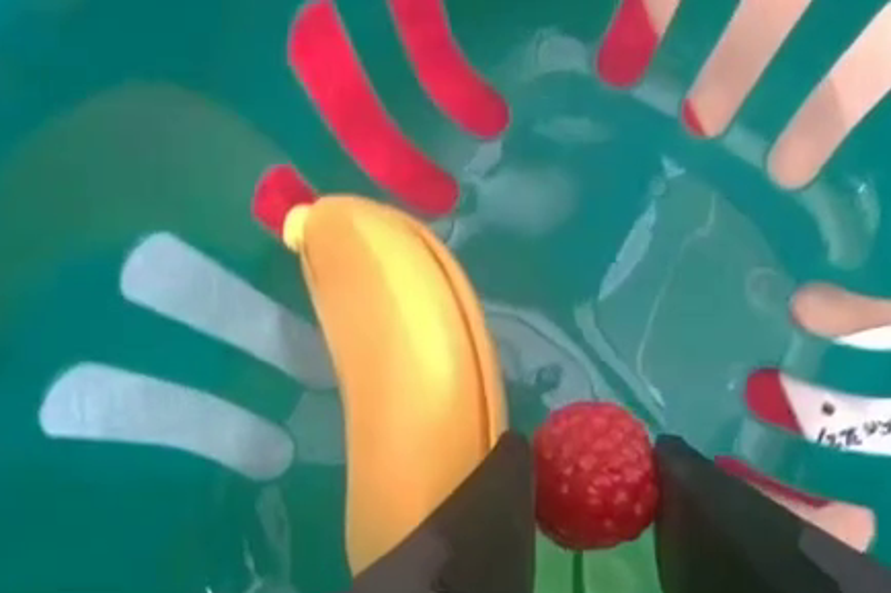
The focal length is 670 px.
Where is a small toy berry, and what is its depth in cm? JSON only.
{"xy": [598, 472], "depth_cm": 9.8}
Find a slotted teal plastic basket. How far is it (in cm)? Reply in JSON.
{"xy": [109, 228], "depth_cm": 10.6}
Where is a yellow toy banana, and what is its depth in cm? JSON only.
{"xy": [391, 370], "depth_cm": 13.0}
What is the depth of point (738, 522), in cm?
7.5
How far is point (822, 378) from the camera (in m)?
0.165
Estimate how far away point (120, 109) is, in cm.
9.6
